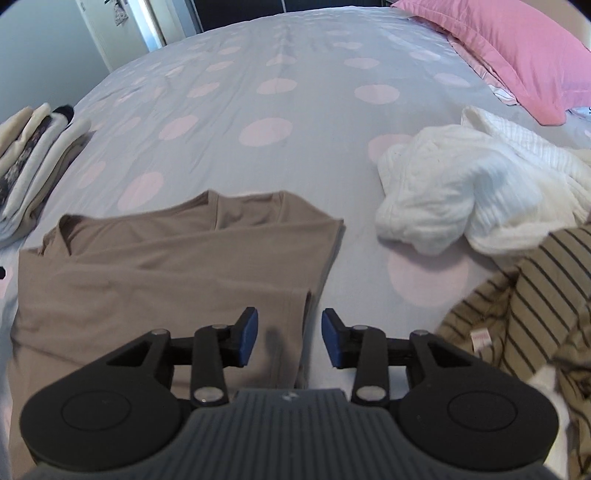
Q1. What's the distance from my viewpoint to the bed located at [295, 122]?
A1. 34.7 centimetres

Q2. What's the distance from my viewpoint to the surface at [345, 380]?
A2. 17.4 centimetres

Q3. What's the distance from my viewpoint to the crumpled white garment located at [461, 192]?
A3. 15.7 centimetres

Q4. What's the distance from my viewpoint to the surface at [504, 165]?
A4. 14.7 centimetres

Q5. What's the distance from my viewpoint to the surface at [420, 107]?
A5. 33.2 centimetres

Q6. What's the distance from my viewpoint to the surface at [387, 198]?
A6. 21.6 centimetres

